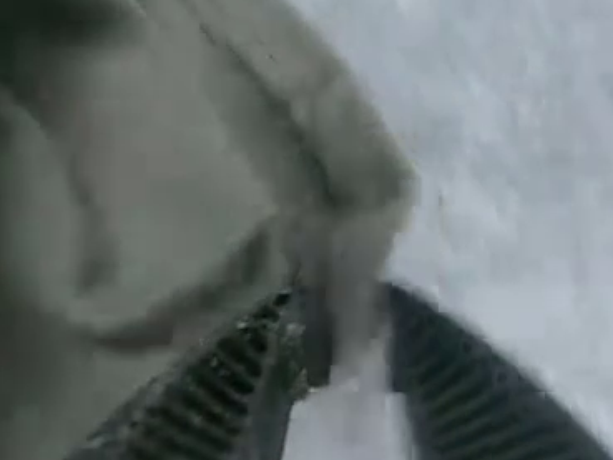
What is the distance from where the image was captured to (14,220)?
0.21 meters

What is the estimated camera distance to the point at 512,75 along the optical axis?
0.20 meters

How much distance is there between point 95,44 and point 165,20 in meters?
0.02

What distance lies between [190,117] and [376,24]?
56 millimetres

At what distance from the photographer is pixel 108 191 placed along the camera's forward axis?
21.0 centimetres

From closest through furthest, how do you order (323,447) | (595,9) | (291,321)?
(291,321) < (595,9) < (323,447)

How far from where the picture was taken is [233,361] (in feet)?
0.36

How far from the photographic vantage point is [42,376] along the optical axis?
0.21 m

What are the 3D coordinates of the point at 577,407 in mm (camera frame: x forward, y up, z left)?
(225, -54, -82)

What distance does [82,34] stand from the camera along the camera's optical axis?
0.653 feet

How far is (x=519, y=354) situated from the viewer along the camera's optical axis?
0.22 meters

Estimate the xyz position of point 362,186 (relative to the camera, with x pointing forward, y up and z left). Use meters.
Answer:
(0.203, 0.012, -0.015)

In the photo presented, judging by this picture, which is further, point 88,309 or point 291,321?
point 88,309

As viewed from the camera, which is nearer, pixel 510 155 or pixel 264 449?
pixel 264 449

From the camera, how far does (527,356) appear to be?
0.22 metres

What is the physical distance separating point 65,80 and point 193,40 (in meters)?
0.04

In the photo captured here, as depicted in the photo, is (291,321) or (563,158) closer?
(291,321)

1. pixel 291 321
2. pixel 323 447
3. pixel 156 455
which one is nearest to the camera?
pixel 156 455

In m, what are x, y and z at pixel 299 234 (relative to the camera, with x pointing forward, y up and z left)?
(0.202, -0.001, 0.002)

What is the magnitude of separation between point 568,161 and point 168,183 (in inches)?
4.33

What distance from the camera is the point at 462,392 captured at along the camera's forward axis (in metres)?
0.10

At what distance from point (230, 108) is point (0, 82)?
6.2 centimetres

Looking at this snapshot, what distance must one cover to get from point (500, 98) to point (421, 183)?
1.27 inches
